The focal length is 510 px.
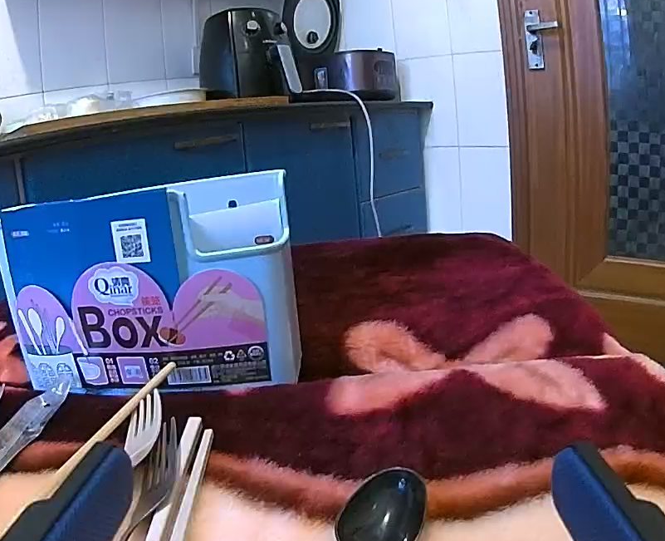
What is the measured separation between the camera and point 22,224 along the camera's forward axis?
26.0cm

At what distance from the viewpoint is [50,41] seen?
1.065 m

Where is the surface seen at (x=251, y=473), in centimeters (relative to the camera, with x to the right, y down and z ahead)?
(-3.5, 8.5, 20.1)

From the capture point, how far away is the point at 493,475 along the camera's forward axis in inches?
7.16

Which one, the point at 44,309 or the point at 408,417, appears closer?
the point at 408,417

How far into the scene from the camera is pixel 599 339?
1.013ft

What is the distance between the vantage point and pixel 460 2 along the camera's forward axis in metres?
1.379

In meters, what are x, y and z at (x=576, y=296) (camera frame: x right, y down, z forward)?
(0.184, 0.018, 0.353)

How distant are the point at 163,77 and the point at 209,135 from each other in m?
0.602

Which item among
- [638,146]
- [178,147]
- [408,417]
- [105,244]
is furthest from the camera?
[638,146]

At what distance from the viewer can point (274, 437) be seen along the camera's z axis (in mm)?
225

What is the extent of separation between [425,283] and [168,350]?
225 mm

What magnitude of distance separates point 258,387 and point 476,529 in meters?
0.150

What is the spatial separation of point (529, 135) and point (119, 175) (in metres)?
1.107

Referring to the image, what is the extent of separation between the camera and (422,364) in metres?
0.320

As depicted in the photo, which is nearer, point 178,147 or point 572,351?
point 572,351

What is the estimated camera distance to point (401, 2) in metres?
1.490

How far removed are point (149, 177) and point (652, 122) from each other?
4.074 ft

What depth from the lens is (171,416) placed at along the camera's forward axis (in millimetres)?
249

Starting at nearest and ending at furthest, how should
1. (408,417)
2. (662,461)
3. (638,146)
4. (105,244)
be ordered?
(662,461), (408,417), (105,244), (638,146)

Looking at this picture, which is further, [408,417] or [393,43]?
[393,43]

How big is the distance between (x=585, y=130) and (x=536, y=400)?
127.8cm

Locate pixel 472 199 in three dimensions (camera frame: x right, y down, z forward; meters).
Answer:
(0.441, -0.225, 1.555)
